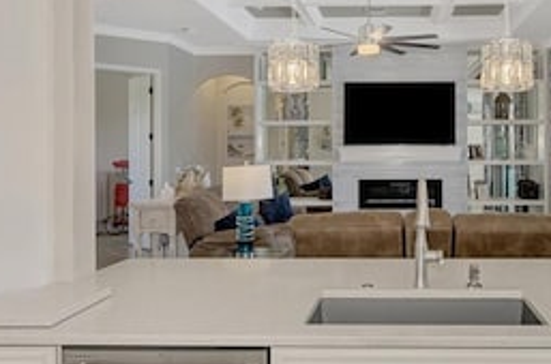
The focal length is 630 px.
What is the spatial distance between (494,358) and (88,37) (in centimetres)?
187

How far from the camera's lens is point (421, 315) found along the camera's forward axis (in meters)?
2.21

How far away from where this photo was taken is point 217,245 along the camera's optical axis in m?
5.79

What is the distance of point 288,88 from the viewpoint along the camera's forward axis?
3.21 meters

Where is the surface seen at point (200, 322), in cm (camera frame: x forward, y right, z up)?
(192, -20, -40)

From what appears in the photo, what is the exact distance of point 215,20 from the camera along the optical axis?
6645 mm

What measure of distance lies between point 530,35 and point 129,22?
14.9 feet

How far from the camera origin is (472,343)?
5.46 ft

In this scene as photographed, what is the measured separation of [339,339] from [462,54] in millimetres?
6603

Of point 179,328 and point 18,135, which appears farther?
point 18,135

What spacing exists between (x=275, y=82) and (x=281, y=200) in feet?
13.0

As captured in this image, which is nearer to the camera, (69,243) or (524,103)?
(69,243)

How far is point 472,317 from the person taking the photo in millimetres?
2178

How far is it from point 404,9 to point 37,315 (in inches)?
231

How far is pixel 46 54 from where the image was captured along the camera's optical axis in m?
2.40

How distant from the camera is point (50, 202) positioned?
2.45m

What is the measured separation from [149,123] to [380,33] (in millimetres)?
3713

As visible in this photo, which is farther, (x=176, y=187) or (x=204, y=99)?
(x=204, y=99)

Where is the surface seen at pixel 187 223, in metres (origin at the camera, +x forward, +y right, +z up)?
(5.86, -0.73, -0.35)

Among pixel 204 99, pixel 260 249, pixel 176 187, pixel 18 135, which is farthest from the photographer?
pixel 204 99

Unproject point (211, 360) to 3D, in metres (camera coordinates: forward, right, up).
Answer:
(1.80, -0.16, -0.48)

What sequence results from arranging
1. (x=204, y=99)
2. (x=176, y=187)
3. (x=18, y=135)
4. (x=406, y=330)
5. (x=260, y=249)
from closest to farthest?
(x=406, y=330) < (x=18, y=135) < (x=260, y=249) < (x=176, y=187) < (x=204, y=99)

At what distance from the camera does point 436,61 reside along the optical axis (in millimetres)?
7685
